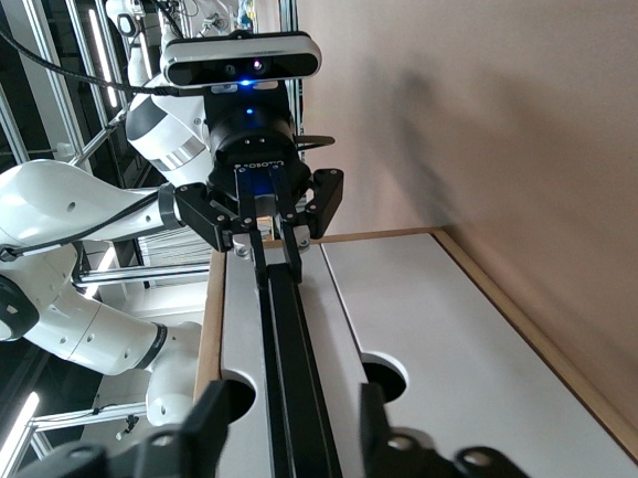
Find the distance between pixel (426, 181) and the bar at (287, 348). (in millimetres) Best guess: 263 mm.
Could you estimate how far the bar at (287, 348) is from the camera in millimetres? 210 mm.
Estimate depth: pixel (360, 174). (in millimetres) Pixel (360, 174) sits about 662 mm away.
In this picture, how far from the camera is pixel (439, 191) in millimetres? I'd estimate 386 mm.
